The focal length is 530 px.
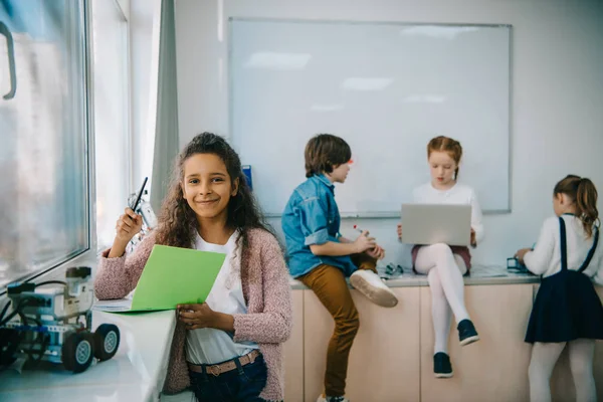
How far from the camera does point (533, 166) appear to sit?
127 inches

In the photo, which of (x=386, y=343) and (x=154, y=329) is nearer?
(x=154, y=329)

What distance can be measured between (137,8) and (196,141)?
1708mm

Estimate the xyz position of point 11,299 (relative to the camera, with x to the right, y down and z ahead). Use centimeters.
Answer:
(-46, 16, 83)

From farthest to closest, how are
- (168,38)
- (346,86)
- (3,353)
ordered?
1. (346,86)
2. (168,38)
3. (3,353)

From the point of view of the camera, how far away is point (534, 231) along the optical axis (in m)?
3.23

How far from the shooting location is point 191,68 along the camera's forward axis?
2941mm

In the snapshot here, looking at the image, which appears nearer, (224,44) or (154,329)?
(154,329)

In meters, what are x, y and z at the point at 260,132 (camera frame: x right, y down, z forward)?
(-0.23, -0.39, 2.97)

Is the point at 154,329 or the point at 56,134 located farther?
the point at 56,134

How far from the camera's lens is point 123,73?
2.69 m

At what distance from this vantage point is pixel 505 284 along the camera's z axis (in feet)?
8.87

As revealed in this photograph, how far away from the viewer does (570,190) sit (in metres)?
2.47

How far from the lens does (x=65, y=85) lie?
63.4 inches

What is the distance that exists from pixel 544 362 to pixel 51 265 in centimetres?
229

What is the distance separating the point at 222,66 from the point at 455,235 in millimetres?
1558

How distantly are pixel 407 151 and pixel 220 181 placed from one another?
1952 millimetres

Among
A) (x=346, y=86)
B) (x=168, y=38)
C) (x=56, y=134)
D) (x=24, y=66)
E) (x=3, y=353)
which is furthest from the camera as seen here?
(x=346, y=86)

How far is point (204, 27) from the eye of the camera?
9.66 ft

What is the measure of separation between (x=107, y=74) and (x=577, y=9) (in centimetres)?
280

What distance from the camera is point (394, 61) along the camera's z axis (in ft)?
10.1

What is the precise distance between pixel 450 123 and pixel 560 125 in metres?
0.72

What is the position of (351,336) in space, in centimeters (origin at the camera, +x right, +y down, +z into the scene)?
(23, 63, 246)
